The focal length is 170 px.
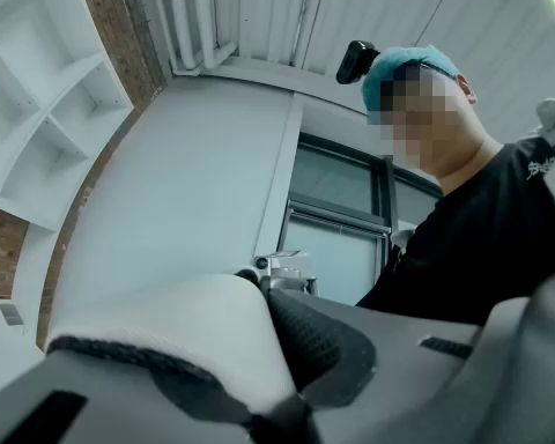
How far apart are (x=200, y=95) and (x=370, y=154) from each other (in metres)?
1.613

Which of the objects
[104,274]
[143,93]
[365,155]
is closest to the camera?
[104,274]

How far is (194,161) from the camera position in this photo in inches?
34.72

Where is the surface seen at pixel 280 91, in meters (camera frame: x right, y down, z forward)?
(0.043, -1.048, 1.195)

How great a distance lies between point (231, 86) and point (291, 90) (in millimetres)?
498

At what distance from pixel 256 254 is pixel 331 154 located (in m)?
1.260

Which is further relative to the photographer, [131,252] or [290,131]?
[290,131]

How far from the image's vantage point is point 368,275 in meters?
1.252

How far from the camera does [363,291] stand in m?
1.210

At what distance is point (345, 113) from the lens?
4.008ft

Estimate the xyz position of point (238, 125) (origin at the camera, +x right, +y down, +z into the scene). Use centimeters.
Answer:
(-24.5, -62.8, 101.3)

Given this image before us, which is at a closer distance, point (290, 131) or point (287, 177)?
point (287, 177)

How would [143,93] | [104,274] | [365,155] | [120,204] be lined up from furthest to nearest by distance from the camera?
[365,155], [143,93], [120,204], [104,274]

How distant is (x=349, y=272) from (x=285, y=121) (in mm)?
1162

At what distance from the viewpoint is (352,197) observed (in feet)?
4.972

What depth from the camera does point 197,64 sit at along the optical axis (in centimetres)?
87.1

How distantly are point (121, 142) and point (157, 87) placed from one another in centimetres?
55.7

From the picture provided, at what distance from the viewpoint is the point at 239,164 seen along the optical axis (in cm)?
93.0

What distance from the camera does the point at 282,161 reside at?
0.977 meters

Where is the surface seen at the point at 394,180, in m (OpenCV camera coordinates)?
(1.203, -0.395, 1.598)

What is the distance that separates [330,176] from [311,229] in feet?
1.902

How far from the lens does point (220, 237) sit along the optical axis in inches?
31.43
